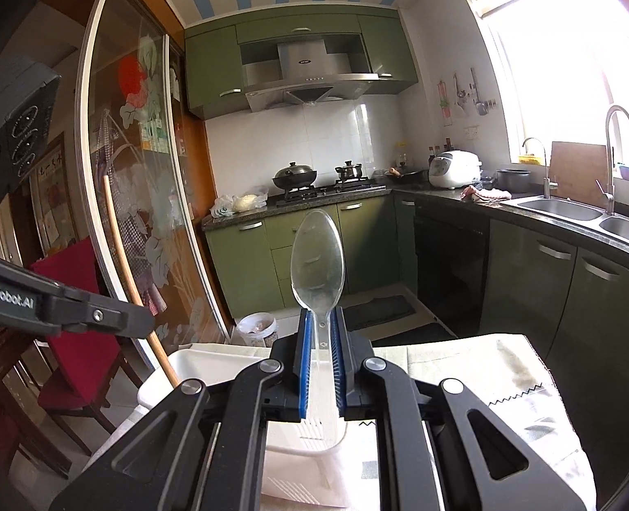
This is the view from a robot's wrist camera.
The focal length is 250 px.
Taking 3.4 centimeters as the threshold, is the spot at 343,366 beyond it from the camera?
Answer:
Yep
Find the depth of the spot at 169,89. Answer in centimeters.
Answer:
Around 108.6 centimeters.
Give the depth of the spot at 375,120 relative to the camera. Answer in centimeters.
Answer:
It's 194.5 centimeters away.
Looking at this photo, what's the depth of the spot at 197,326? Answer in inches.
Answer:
Looks like 46.7 inches.
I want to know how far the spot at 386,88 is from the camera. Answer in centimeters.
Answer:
Its depth is about 169.4 centimeters.
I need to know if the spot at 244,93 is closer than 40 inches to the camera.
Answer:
Nope
